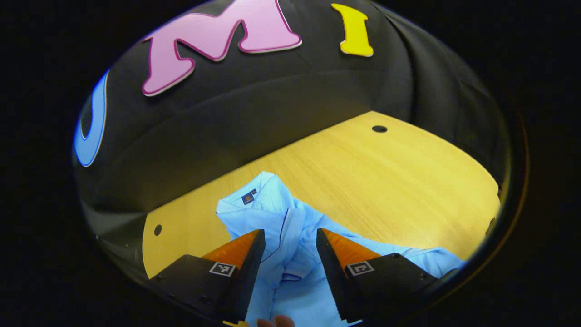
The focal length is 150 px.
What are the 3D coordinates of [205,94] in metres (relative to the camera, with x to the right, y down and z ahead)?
(-0.174, -0.169, 0.228)

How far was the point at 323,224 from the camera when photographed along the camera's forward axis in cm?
23.1

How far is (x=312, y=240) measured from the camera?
0.688 feet

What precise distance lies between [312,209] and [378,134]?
0.35 meters

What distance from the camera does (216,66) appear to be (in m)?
0.20

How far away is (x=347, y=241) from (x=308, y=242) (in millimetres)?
123

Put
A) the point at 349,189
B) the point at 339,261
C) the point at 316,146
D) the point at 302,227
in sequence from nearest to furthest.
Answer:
the point at 339,261 < the point at 302,227 < the point at 349,189 < the point at 316,146

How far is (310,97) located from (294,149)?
18.4 cm

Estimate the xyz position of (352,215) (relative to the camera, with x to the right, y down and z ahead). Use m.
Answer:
(0.112, 0.098, 0.230)

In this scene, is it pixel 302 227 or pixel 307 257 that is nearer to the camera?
pixel 307 257

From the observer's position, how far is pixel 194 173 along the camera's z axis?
1.168 feet

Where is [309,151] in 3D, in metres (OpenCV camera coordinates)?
(0.057, -0.050, 0.415)

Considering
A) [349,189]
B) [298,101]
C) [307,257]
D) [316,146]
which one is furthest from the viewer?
[316,146]

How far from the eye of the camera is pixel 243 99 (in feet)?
0.92

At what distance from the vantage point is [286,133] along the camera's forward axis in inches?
16.47

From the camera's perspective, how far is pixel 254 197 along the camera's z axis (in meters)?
0.33

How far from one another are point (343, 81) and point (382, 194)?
384 millimetres

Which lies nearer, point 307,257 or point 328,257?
point 328,257

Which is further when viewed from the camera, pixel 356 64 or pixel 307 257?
pixel 356 64

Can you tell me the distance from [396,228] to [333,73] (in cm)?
45.3

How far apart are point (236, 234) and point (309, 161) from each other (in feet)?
0.87

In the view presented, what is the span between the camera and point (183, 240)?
24.6cm

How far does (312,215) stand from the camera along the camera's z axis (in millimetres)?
252
